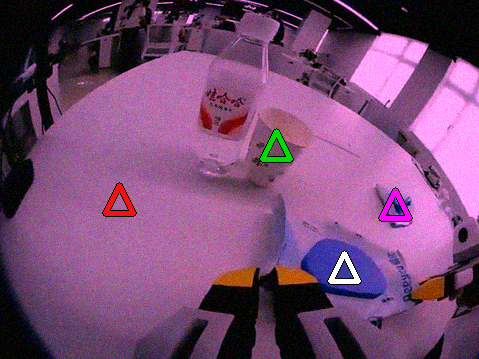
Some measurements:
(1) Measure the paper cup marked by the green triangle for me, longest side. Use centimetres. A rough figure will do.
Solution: 10
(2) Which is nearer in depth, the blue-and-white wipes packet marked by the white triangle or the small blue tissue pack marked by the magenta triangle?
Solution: blue-and-white wipes packet
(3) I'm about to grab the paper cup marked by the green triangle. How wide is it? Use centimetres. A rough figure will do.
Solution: 5
